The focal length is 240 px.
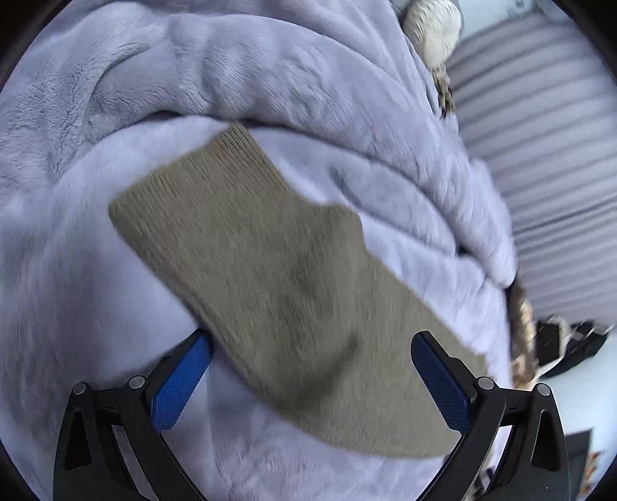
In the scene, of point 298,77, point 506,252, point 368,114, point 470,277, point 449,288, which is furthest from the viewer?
point 506,252

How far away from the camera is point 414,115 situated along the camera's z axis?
4.91 inches

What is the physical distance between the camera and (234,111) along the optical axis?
0.09 m

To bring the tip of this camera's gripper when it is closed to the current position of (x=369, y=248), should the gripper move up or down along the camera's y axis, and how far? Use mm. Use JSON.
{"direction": "up", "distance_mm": 43}

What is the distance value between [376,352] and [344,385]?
28mm

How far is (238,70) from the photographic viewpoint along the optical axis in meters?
0.08

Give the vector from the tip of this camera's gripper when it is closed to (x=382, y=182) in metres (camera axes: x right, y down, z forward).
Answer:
(0.045, -0.084, 0.004)

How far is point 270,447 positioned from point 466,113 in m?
1.90

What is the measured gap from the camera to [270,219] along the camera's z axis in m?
0.10

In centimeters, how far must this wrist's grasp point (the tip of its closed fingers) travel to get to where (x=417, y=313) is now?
8.3

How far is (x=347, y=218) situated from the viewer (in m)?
0.12

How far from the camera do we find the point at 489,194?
0.80 meters

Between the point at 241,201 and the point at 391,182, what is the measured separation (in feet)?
0.31

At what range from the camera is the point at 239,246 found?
3.61 inches

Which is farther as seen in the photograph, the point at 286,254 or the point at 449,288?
the point at 449,288

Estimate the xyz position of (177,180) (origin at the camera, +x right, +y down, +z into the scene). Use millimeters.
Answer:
(-51, -32, 78)

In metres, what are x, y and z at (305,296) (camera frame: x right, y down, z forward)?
(-0.002, 0.015, 0.104)

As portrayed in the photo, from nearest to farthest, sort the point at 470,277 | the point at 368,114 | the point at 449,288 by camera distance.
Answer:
the point at 368,114
the point at 449,288
the point at 470,277

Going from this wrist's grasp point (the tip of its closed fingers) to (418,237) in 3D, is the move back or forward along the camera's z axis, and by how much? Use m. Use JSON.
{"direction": "forward", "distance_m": 0.034}

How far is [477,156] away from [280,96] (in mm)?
1760

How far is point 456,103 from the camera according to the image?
1166 mm

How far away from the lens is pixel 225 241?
88 millimetres

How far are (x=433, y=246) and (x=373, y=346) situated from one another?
105 mm

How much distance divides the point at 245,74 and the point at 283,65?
0.02 meters

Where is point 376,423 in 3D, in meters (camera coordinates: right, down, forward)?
(0.040, 0.096, 0.115)

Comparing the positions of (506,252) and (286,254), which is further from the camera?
(506,252)
